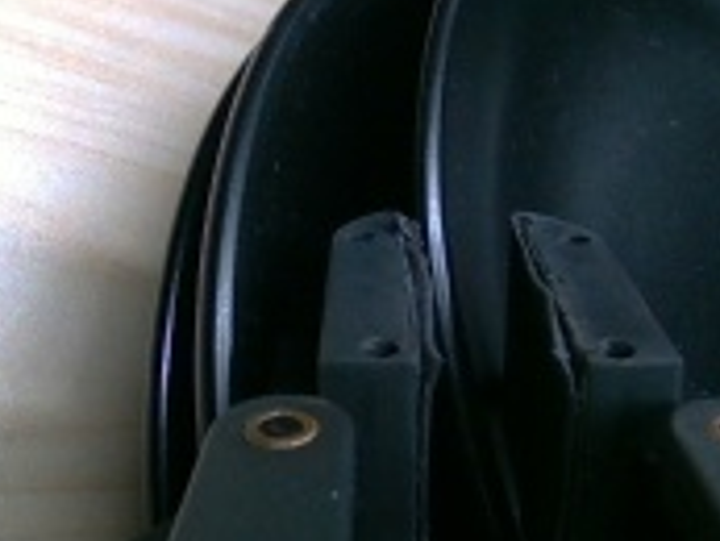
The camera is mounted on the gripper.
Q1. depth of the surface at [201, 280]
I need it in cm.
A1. 8.7

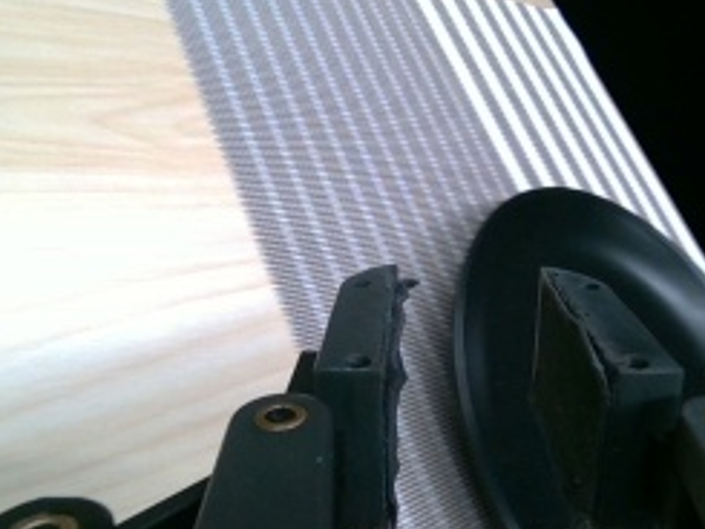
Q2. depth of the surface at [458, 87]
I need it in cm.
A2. 33.4

